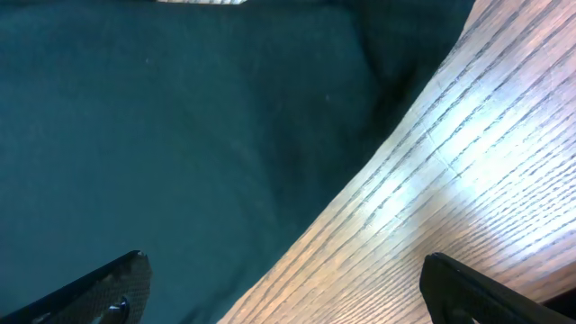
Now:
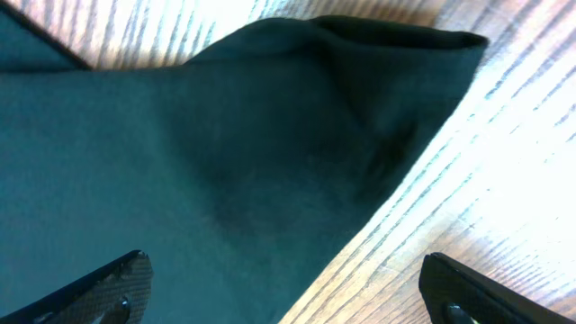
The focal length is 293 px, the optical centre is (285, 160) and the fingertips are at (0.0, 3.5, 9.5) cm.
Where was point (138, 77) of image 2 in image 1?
[203, 10]
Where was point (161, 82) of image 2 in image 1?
[218, 16]
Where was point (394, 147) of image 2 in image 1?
[397, 87]
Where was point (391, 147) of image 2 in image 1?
[394, 87]
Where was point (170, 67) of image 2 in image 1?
[227, 4]
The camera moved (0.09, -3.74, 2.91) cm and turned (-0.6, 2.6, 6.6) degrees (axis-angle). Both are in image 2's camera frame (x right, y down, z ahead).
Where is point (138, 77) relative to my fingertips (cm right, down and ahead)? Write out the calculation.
Same point in image 1: (203, 10)
Lens distortion: small
With the camera's turn undone = (203, 10) rotated by (0.6, -2.6, -6.6) degrees = (171, 15)
Parallax in y = 15 - 77 = -62 px
Pixels from centre = 15 - 160 = -145 px
Depth = (focal length * move down - pixels from centre * move ahead) / parallax = (293 * (-3.74) - (-145) * 2.91) / (-62) = (-1095.82 - (-421.95)) / (-62) = -673.87 / (-62) = 10.9 cm
Right of the camera = (x - centre x) * depth / focal length = (138 - 285) * 10.9 / 293 = -5.5 cm
Down from the camera = (y - centre y) * depth / focal length = (77 - 160) * 10.9 / 293 = -3.1 cm
From the fingertips = (right, down, depth) - fingertips = (-5.5, -3.1, 10.9) - (0.0, 3.5, 9.5) = (-5.5, -6.6, 1.4) cm
Between the fingers? no
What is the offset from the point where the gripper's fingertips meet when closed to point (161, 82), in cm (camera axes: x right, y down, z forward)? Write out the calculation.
Same point in image 1: (218, 16)
Lens distortion: small
With the camera's turn undone = (218, 16) rotated by (0.6, -2.6, -6.6) degrees = (187, 20)
Parallax in y = 20 - 82 = -62 px
Pixels from centre = 20 - 160 = -140 px
Depth = (focal length * move down - pixels from centre * move ahead) / parallax = (293 * (-3.74) - (-140) * 2.91) / (-62) = (-1095.82 - (-407.4)) / (-62) = -688.42 / (-62) = 11.1 cm
Right of the camera = (x - centre x) * depth / focal length = (161 - 285) * 11.1 / 293 = -4.7 cm
Down from the camera = (y - centre y) * depth / focal length = (82 - 160) * 11.1 / 293 = -3.0 cm
From the fingertips = (right, down, depth) - fingertips = (-4.7, -3.0, 11.1) - (0.0, 3.5, 9.5) = (-4.7, -6.5, 1.6) cm
Between the fingers? no
